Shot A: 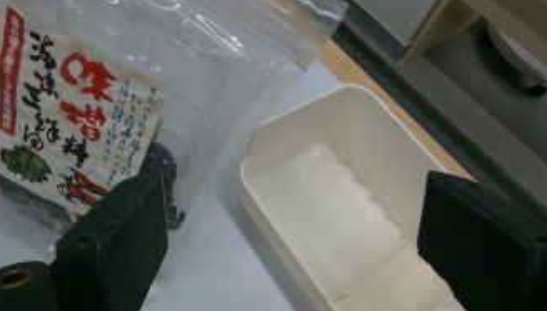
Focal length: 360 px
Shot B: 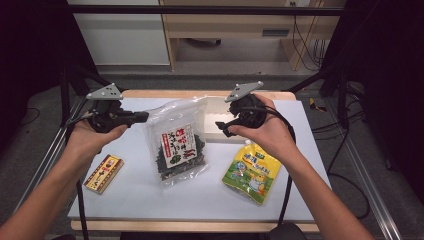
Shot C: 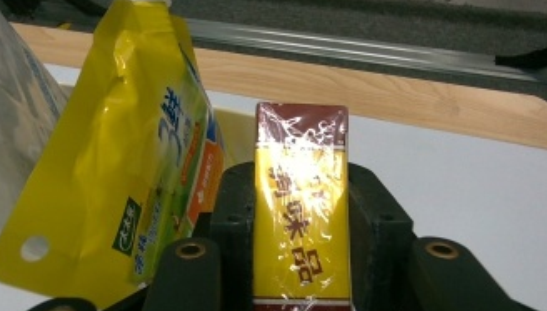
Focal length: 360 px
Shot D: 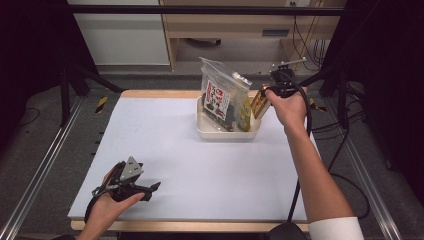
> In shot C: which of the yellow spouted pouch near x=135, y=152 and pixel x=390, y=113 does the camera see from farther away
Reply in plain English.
Looks like pixel x=390, y=113.
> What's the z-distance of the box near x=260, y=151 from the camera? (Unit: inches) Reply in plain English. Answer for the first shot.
About 12.8 in from the camera.
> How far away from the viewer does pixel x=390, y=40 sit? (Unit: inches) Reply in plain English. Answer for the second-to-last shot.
Around 47.6 in.
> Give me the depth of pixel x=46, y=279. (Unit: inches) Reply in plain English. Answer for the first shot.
It's roughly 2.3 in from the lens.
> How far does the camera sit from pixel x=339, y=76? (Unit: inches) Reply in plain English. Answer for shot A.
20.1 in.
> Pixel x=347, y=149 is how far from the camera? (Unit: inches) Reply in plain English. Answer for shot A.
Maybe 15.5 in.
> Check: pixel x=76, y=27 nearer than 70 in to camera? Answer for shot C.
yes
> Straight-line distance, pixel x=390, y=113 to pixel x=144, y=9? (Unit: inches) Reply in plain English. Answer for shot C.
Straight line: 11.2 in.
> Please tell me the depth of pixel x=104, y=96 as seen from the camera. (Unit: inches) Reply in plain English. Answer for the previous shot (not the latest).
4.7 in from the camera.
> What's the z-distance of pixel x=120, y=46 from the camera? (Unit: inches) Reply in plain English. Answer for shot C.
Roughly 5.2 in from the viewpoint.
